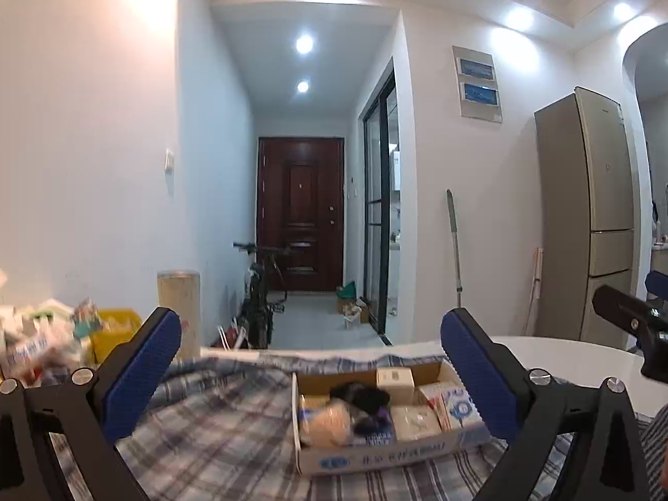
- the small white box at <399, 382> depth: 14.5 inches.
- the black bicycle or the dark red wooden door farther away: The dark red wooden door.
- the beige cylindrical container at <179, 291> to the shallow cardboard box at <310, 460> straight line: 14.2 inches.
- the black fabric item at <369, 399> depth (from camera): 12.6 inches.
